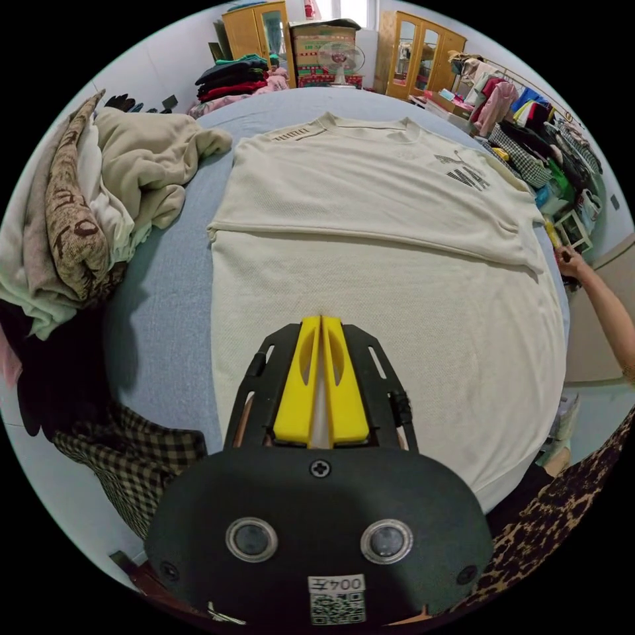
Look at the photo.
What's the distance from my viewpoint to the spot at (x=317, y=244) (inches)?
Approx. 8.0 inches.
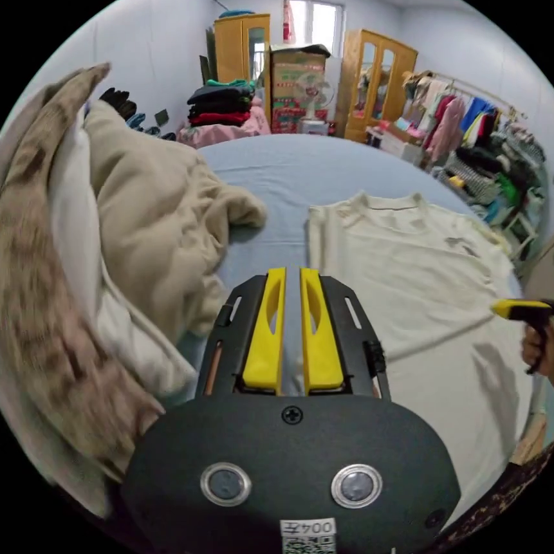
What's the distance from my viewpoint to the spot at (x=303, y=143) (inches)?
Approx. 21.7 inches.
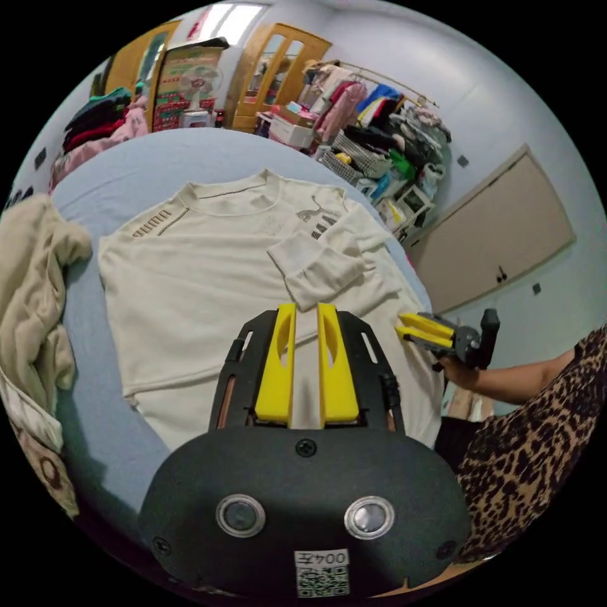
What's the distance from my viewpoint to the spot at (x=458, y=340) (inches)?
Approx. 11.5 inches.
